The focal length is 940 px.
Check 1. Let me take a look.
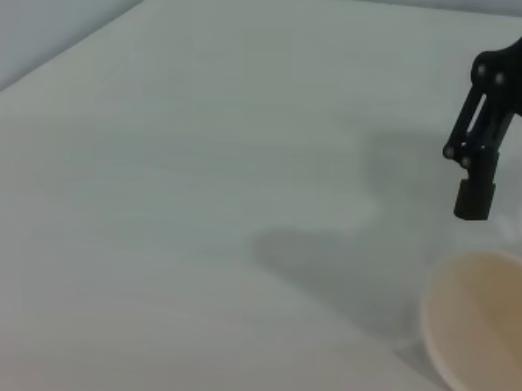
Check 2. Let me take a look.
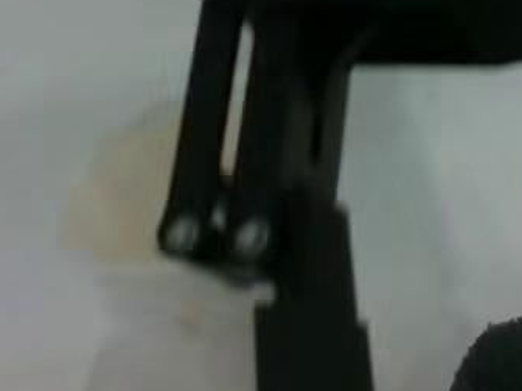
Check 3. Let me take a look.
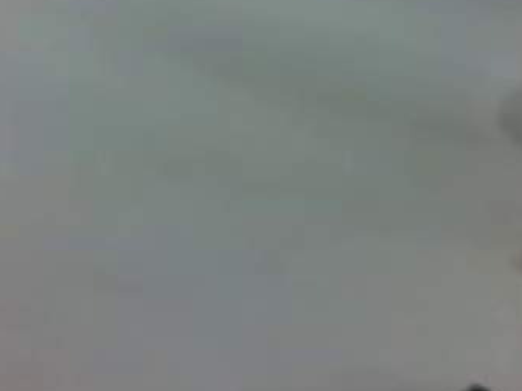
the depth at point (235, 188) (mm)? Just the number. 372
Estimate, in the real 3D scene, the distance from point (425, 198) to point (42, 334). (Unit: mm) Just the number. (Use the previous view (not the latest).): 140
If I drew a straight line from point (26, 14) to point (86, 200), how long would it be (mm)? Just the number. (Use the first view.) 229
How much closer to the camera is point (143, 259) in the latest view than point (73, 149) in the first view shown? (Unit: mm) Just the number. 286
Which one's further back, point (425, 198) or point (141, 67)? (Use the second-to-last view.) point (141, 67)
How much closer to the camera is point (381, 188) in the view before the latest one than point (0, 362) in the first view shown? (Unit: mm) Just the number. 93
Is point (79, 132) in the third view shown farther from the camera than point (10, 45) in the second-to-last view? No
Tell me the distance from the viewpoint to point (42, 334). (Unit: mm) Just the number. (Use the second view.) 328
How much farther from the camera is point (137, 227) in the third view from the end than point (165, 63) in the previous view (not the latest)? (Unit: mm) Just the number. 87
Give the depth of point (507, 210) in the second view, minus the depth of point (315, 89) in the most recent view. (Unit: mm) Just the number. -116
